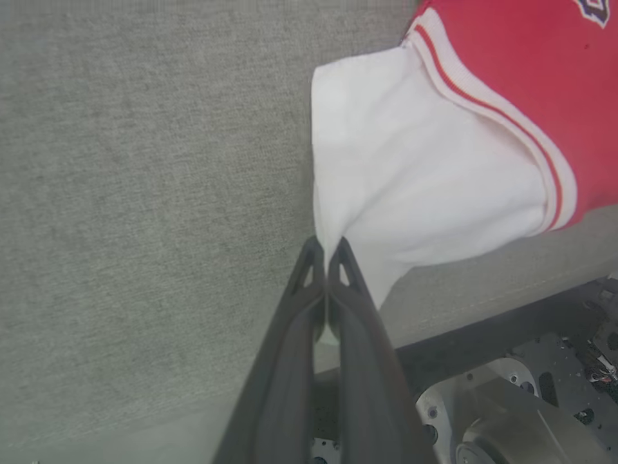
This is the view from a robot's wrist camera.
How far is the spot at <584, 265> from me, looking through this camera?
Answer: ~7.5 inches
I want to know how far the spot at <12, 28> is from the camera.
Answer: ~5.3 inches
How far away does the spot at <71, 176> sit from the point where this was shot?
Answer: ~5.5 inches
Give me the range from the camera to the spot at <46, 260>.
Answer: ~5.6 inches
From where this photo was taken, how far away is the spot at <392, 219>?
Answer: ~5.2 inches
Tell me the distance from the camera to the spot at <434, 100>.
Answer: ~5.7 inches
